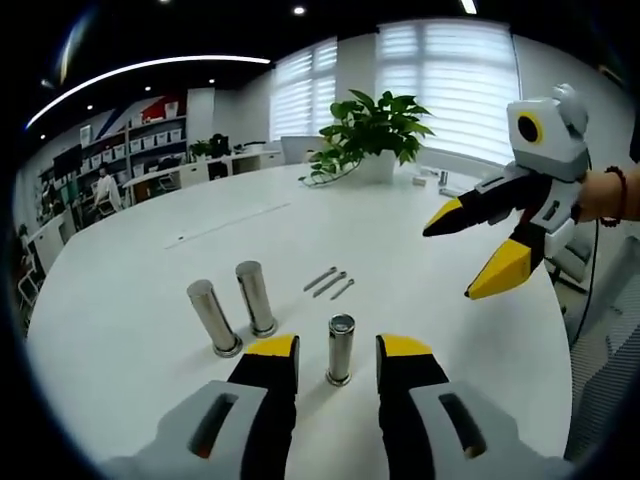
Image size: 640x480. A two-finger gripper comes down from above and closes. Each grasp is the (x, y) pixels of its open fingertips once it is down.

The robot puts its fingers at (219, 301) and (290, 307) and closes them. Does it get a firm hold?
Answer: No

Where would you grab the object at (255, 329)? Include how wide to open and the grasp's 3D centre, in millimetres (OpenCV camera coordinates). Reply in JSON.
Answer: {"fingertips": [[231, 305], [280, 293]], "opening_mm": 41, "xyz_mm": [-60, 44, 154]}

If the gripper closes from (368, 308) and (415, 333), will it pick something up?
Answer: No

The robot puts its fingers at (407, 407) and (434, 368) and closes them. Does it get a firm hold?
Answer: No

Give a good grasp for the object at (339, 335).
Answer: [[311, 350], [368, 355]]

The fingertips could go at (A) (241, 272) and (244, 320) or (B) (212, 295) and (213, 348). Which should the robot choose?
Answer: B

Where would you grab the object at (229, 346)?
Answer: [[189, 319], [237, 314]]

